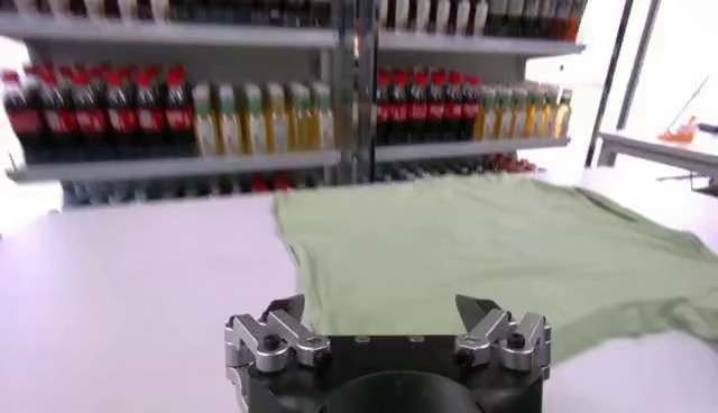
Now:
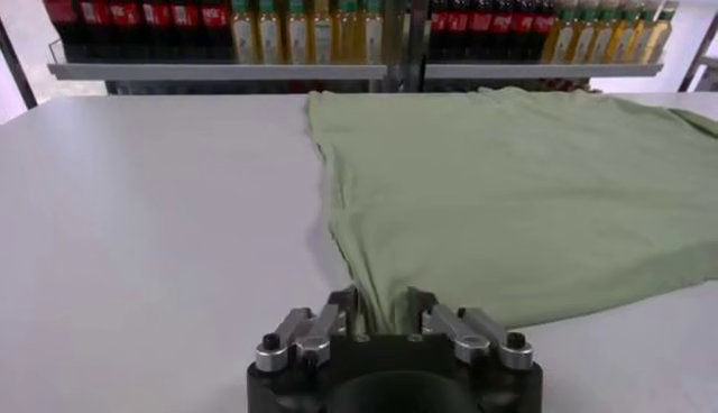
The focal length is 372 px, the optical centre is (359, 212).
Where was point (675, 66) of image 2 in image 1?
[581, 137]
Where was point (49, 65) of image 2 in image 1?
[8, 172]
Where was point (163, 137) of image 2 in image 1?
[145, 248]
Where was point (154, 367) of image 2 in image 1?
out of view
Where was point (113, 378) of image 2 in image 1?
out of view
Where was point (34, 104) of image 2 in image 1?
out of view
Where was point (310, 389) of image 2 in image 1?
on the gripper
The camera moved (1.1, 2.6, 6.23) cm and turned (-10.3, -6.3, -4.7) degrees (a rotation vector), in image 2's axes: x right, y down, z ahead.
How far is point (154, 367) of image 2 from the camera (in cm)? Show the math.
Same point in image 1: out of view, so can't triangulate
Depth ~ 19.4 cm
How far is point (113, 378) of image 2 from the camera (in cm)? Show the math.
Same point in image 1: out of view, so can't triangulate
Depth ~ 18.8 cm
